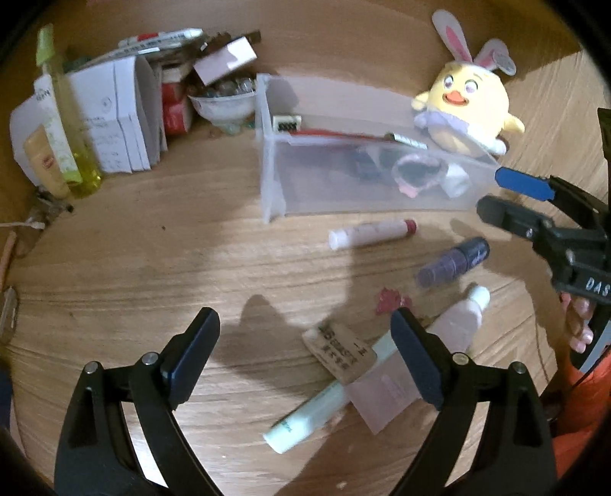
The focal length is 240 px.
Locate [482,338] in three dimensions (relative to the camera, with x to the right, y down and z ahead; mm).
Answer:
(150, 77, 146)

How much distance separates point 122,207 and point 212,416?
19.8cm

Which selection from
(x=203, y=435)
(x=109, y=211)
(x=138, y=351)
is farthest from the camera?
(x=109, y=211)

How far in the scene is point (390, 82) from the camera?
0.32 meters

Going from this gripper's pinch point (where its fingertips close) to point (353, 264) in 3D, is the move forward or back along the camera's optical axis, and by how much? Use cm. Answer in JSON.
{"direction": "forward", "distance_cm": 4.4}

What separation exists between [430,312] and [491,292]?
0.09 meters

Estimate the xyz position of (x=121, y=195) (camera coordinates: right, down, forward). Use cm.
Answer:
(-18.9, -5.3, 18.3)

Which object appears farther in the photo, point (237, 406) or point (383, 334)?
point (383, 334)

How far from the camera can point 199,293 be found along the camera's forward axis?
0.14 metres

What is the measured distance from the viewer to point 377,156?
0.15m

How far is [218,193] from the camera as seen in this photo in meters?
0.20

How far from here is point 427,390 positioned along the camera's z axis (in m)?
0.06

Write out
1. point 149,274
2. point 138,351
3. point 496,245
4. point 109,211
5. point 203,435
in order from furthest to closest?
1. point 496,245
2. point 109,211
3. point 149,274
4. point 138,351
5. point 203,435

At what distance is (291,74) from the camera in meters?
0.29

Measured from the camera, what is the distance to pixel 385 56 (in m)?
0.28

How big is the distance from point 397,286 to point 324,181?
0.10 metres

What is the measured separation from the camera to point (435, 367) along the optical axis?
0.06 metres

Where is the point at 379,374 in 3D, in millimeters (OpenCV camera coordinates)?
(40, 69, 109)

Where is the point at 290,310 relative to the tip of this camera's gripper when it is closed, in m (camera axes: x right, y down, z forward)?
(-0.010, 0.006, 0.017)

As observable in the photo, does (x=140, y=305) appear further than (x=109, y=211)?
No

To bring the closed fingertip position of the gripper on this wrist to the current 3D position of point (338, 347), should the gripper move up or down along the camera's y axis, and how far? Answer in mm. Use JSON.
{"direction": "down", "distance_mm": 20}

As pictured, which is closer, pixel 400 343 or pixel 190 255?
pixel 400 343

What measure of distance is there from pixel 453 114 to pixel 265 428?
16.75 inches

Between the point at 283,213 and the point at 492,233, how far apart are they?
25.5cm

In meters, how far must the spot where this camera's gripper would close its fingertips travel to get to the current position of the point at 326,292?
0.03

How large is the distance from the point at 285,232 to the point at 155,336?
0.12 metres

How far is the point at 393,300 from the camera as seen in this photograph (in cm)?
15.3
